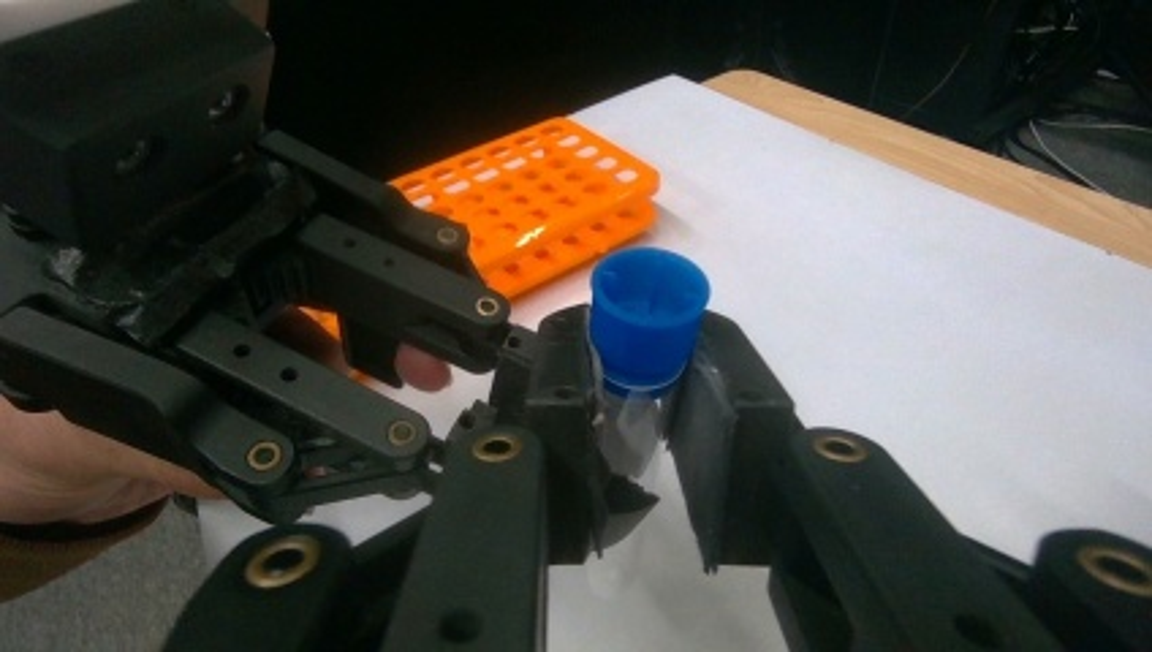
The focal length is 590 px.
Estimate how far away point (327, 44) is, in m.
0.859
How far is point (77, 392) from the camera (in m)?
0.111
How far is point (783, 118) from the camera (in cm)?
54.7
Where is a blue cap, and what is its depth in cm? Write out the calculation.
Position in the image: (650, 286)
Edges: (643, 388), (653, 248)
Size in the image = √((653 − 643)² + (388 − 248)²) = 140 px
True size ≈ 1.9 cm
Distance = focal length × true size / size in the image = 590 × 1.9 / 140 = 8.0 cm
